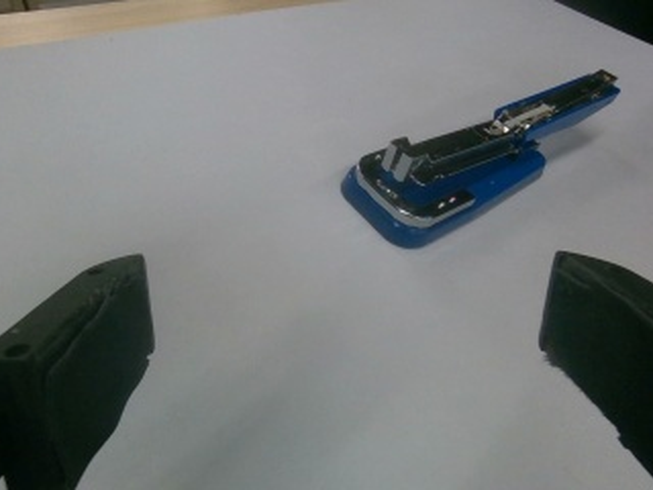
Find out if the point at (190, 148) is farther than 5 in from the camera
Write 1 for yes and 0 for no.
1
Find out if the point at (535, 344) is farther than 10 in from the camera
Write 1 for yes and 0 for no.
0
Find out if the point at (327, 427) is farther than 9.5 in from the camera
Write 1 for yes and 0 for no.
0
Find out if the point at (272, 405) is farther than 15 in from the camera
Write 1 for yes and 0 for no.
0
Find out if the point at (88, 341) is farther than 4 in from the camera
Write 1 for yes and 0 for no.
0
Find out if the point at (241, 88) is farther than 5 in from the camera
Write 1 for yes and 0 for no.
1
Is the point at (421, 403) less than 3 in from the camera? Write 1 for yes and 0 for no.
0
